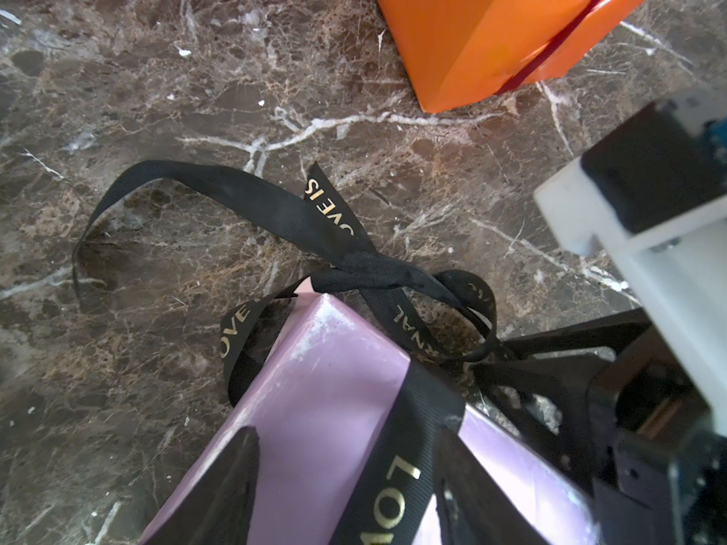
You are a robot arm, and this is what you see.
Query: Which of the knot at (365, 276) and the spot at pixel (623, 405) is at the front, depth-wise?
Result: The spot at pixel (623, 405).
Query: How far does the marble table at (101, 377) lie from the point of view of this shot?
Result: Estimated at 151 mm.
Query: The black ribbon at (289, 208) is how far from the camera?
Result: I'd estimate 181 mm.
Query: Estimate the true distance between the knot at (365, 276) and the marble table at (101, 377).
Result: Looks like 151 mm.
Query: Estimate the camera's range to the spot at pixel (325, 441).
Result: Looks like 99 mm.
